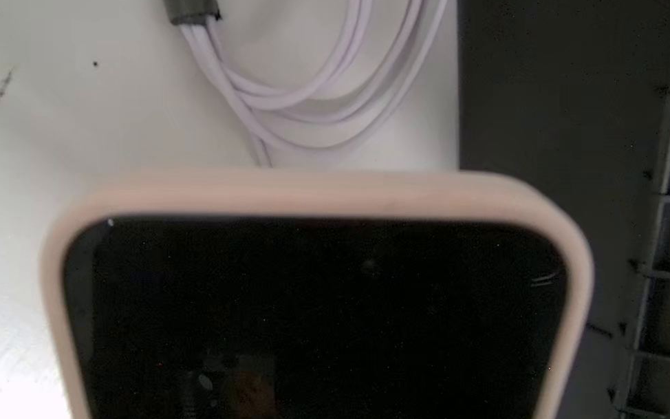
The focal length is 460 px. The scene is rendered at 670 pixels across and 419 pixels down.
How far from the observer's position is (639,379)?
18.2 centimetres

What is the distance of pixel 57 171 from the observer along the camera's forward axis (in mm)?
139

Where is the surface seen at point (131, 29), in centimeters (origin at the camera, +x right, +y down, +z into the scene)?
(-6.4, -5.2, 14.4)

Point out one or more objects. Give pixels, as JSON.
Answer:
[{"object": "black screen", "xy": [311, 414]}]

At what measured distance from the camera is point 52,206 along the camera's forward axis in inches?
5.53

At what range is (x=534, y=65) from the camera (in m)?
0.191

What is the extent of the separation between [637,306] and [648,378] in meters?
0.033

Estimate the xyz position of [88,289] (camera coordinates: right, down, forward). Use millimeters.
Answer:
(-34, 10, 61)

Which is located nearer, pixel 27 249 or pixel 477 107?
pixel 27 249

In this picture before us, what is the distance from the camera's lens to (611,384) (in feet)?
0.626

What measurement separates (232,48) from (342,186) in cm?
12.1

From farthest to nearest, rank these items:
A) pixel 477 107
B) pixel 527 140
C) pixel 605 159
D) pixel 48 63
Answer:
1. pixel 477 107
2. pixel 527 140
3. pixel 605 159
4. pixel 48 63

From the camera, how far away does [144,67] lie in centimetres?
14.9

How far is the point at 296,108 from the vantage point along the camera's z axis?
0.184 m

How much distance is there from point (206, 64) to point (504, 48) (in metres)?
0.124

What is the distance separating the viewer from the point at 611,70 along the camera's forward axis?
0.163 m

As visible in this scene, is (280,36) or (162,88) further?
(280,36)
